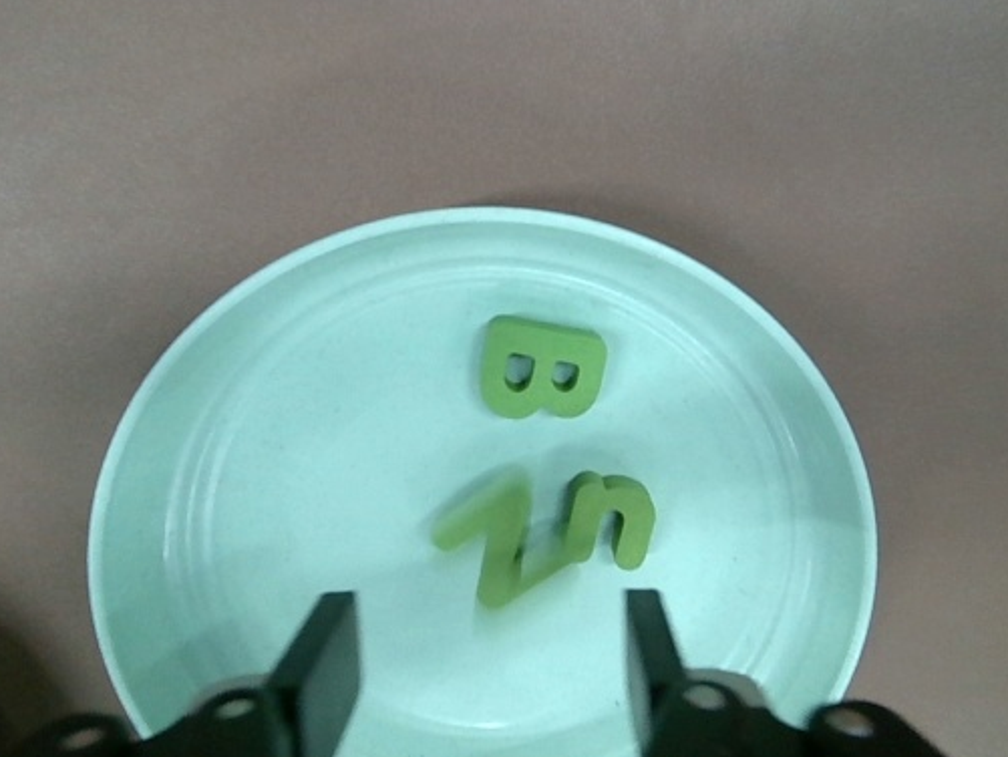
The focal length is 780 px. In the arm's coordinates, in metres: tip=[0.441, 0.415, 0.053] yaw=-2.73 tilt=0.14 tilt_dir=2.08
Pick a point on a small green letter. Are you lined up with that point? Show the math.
Small green letter: pixel (540, 365)
Going straight down, the gripper lands at: (496, 519)
Error right in the image: about 0.013 m
Error up in the image: about 0.042 m
Image right, in the arm's axes = (cos(yaw), sin(yaw)) = (cos(-2.73), sin(-2.73)) = (-0.916, -0.400)
Image up, in the arm's axes = (-sin(yaw), cos(yaw)) = (0.400, -0.916)
Move = error right * image right + error up * image up = 0.013 * (-0.916, -0.400) + 0.042 * (0.400, -0.916) = (0.005, -0.044) m
Target = tip + move = (0.441, 0.415) + (0.005, -0.044) = (0.446, 0.371) m
Distance to move = sqrt(0.005^2 + (-0.044)^2) = 0.044 m
Lined up (within 0.02 m)? 0.044 >= 0.02, so no
